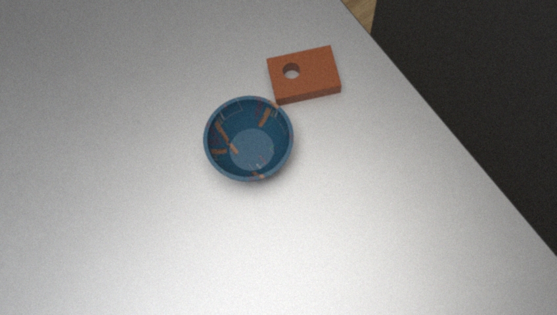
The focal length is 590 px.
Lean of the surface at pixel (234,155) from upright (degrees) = 89
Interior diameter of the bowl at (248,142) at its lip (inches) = 3.0
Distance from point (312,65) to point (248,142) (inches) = 3.9
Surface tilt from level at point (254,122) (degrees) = 54
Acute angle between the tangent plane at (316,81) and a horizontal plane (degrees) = 0
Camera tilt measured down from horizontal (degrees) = 71
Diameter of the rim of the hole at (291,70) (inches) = 0.7
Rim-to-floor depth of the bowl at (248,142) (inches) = 1.3
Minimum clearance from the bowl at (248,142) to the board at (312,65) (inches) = 0.6
